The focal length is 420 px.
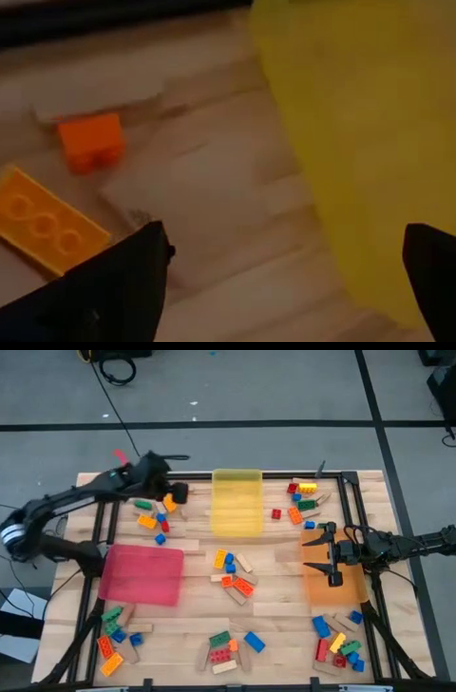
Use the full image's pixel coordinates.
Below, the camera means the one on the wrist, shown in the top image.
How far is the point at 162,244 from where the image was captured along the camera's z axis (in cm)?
9.8

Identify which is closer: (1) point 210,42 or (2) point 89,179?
(2) point 89,179

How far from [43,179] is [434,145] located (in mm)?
298

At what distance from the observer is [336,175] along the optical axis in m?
0.256

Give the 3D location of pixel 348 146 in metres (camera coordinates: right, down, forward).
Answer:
(0.093, -0.019, 0.320)

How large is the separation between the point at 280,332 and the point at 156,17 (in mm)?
227

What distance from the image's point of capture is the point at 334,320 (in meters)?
0.289

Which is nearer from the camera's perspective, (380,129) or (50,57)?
(50,57)

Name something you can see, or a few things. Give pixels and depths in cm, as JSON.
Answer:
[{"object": "orange flat brick", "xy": [40, 218], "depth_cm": 23.0}, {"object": "small orange brick", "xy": [89, 140], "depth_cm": 23.5}]

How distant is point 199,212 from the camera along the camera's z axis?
0.908 ft

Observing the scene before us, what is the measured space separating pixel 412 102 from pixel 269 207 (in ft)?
0.530

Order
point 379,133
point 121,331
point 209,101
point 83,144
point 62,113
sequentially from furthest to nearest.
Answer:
point 379,133, point 209,101, point 62,113, point 83,144, point 121,331

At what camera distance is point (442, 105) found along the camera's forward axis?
0.358 m

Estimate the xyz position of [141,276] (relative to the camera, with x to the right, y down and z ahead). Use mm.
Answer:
(-17, 21, 86)

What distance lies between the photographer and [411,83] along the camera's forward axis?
0.352 meters

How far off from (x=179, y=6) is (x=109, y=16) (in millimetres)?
48

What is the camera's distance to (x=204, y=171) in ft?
0.930

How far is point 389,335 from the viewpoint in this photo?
0.299m
